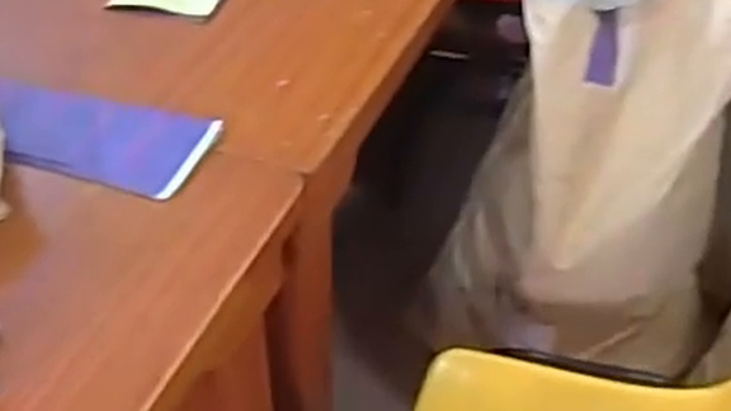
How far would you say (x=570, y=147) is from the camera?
3.585ft

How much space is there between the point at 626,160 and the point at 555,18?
0.581 ft

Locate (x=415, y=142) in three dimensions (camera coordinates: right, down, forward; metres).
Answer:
(0.079, -0.100, 1.543)

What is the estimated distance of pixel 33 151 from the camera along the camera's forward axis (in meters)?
0.826

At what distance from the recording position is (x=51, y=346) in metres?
0.689

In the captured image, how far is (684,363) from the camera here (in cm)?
133.1

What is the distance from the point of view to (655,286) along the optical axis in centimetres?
123.0

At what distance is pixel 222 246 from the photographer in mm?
752

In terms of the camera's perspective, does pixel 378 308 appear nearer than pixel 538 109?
No

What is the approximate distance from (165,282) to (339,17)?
407 millimetres

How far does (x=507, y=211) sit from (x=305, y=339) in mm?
326

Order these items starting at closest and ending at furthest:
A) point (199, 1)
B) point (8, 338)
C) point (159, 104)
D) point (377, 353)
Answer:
point (8, 338), point (159, 104), point (199, 1), point (377, 353)

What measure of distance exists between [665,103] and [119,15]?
59.8 centimetres

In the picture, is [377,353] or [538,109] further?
[377,353]

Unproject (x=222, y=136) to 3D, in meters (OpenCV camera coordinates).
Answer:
(-0.127, -0.062, 0.858)

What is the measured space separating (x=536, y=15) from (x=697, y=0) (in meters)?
0.182

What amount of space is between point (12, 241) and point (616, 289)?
2.374 ft

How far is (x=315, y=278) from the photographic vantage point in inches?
39.52

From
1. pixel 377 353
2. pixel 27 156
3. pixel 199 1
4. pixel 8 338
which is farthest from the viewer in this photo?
pixel 377 353

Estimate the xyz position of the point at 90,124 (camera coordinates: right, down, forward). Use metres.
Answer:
(-0.248, -0.073, 0.863)

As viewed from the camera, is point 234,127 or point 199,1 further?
point 199,1

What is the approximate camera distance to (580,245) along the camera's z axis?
113.4 centimetres

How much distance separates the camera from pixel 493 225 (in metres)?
1.262
